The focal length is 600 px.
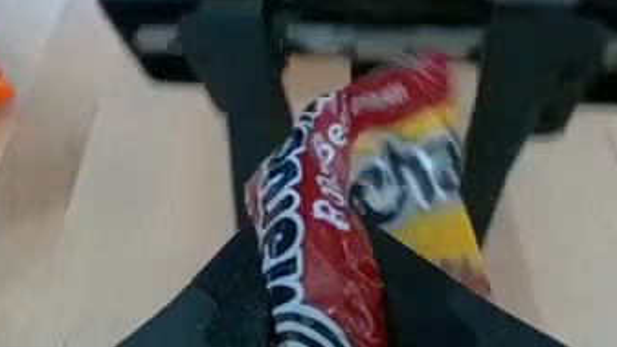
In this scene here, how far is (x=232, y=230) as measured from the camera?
0.311m

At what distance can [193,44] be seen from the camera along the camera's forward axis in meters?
0.183

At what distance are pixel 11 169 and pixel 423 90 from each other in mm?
274

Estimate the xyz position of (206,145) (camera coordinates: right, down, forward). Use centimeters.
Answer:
(-6.0, -1.6, 34.3)

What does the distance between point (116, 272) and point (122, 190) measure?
50 millimetres

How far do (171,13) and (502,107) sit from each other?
0.356 feet

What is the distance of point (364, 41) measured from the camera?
0.648ft

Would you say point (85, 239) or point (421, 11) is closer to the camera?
point (421, 11)

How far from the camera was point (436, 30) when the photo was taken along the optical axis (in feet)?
0.637

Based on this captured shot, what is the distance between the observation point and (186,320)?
0.065 m

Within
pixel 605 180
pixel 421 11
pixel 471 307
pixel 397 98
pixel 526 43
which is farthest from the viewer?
pixel 605 180

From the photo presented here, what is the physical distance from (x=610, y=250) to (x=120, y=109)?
281mm

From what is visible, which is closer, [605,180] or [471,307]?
[471,307]

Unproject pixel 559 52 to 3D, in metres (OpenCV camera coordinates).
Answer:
(0.067, -0.033, 0.166)

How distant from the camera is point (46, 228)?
303 millimetres

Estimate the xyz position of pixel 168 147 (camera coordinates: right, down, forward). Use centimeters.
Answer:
(-8.2, -1.5, 34.0)

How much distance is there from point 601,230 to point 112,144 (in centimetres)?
27.0

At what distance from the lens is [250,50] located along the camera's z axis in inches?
7.08

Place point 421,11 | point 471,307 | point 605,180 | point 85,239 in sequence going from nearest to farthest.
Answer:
1. point 471,307
2. point 421,11
3. point 85,239
4. point 605,180

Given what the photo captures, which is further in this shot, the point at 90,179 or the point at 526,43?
the point at 90,179

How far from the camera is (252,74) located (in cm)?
18.1

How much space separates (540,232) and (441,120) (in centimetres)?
21.7

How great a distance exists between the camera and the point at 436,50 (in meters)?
0.196
